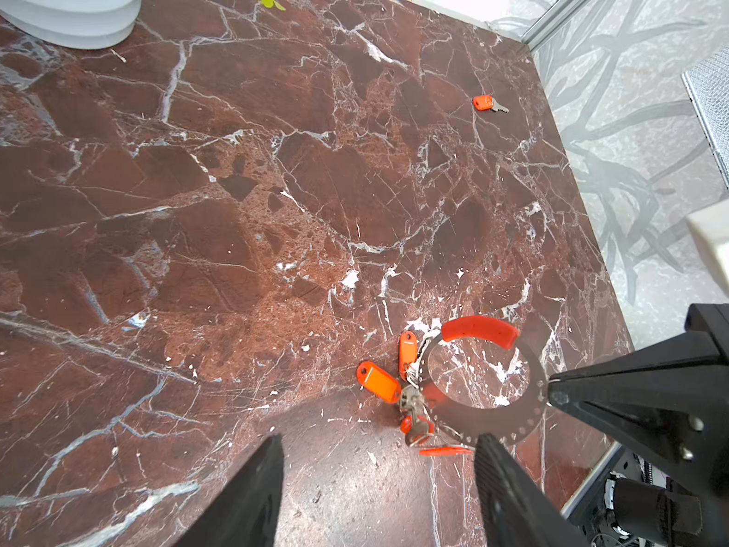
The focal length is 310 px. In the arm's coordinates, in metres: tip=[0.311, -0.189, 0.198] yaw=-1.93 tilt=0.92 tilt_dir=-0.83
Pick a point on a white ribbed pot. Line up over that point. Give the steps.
White ribbed pot: pixel (75, 24)
Going straight down, the gripper lands at: (256, 414)
Offset right in the image ≈ -0.154 m
Offset up in the image ≈ 0.245 m
Image right, in the arm's axes = (cos(yaw), sin(yaw)) = (cos(-1.93), sin(-1.93)) = (-0.352, -0.936)
Image up, in the arm's axes = (-sin(yaw), cos(yaw)) = (0.936, -0.352)
Move = offset right × image right + offset up × image up = -0.154 × (-0.352, -0.936) + 0.245 × (0.936, -0.352) = (0.284, 0.058) m
New position = tip + move = (0.311, -0.189) + (0.284, 0.058) = (0.595, -0.131) m
Distance to move = √(0.284² + 0.058²) = 0.290 m
Already lined up (within 0.02 m)? 0.290 ≥ 0.02, so no
